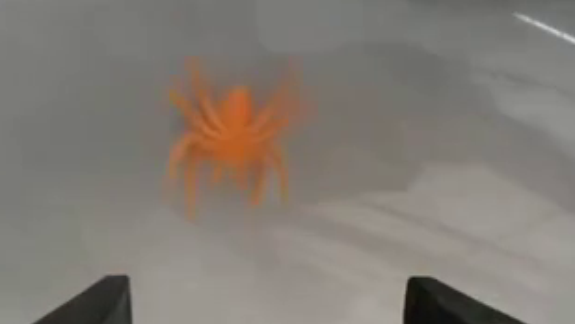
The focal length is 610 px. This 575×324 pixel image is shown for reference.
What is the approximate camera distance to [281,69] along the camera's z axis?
0.438 ft

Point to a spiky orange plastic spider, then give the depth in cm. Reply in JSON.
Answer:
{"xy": [229, 127], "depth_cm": 13.5}

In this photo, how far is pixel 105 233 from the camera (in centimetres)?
13.6

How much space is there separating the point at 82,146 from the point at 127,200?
16mm

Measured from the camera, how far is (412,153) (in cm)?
14.4

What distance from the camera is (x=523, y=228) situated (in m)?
0.155

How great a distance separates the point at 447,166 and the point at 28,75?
96 mm

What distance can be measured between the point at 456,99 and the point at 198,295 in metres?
0.075

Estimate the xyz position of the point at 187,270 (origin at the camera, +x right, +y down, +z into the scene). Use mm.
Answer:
(-24, 26, 142)

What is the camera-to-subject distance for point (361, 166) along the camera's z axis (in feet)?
0.469

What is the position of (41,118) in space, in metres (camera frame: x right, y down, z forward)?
(-0.053, -0.009, 0.127)

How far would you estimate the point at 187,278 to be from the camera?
143 millimetres

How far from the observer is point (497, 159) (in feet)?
0.487

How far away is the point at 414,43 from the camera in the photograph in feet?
0.449

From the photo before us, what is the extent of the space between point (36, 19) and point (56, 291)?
62 millimetres
